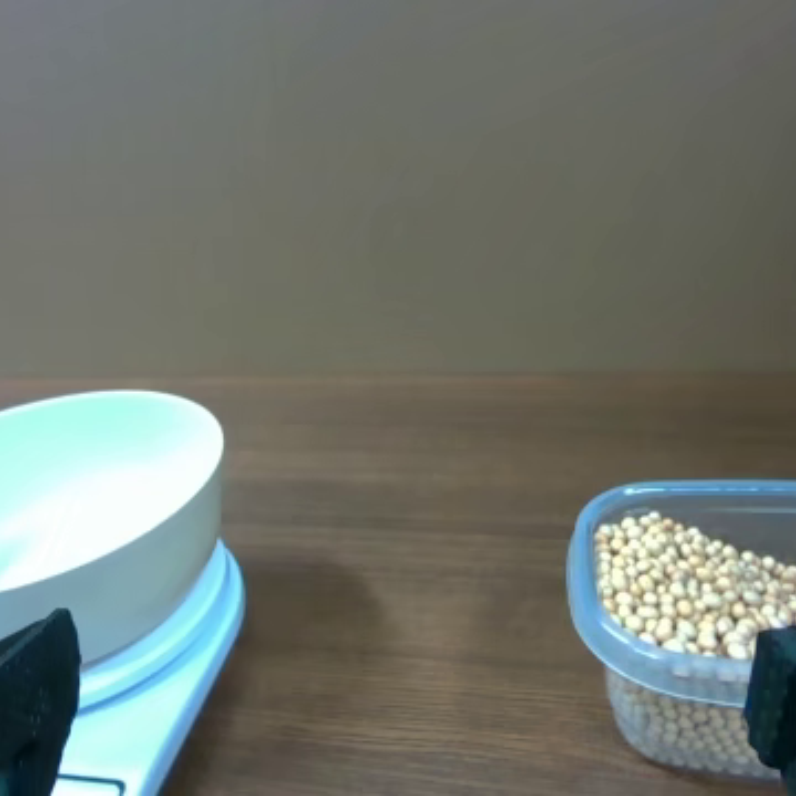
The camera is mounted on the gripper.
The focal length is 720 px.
[INFO] up-down alignment to the white scale at pixel (147, 684), tool frame (cm; count up as positive): -16.9
[INFO] forward distance from the fingertips along the approach axis to the white scale at pixel (147, 684) (cm): 15.5
[INFO] TCP to the white bowl at pixel (47, 509) along tool axis (cm): 25.5
[INFO] the white bowl at pixel (47, 509) left/right of gripper: left
